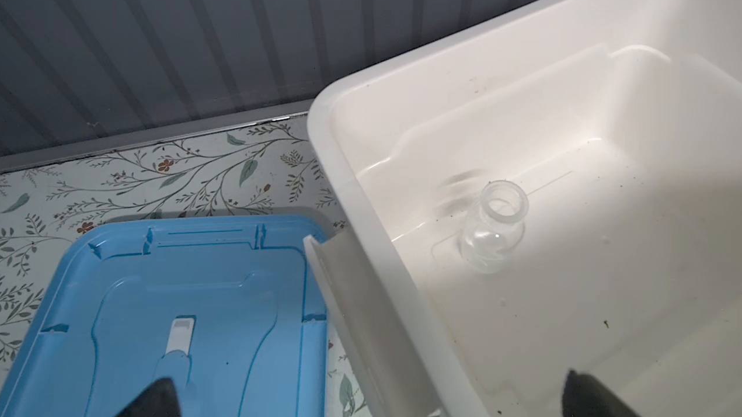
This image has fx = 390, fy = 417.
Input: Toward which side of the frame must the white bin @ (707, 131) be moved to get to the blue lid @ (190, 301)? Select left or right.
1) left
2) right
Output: 1)
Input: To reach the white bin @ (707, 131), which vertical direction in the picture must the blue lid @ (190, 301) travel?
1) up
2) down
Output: 1)
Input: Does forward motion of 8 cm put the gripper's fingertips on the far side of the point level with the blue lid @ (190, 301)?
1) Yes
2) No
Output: 2)
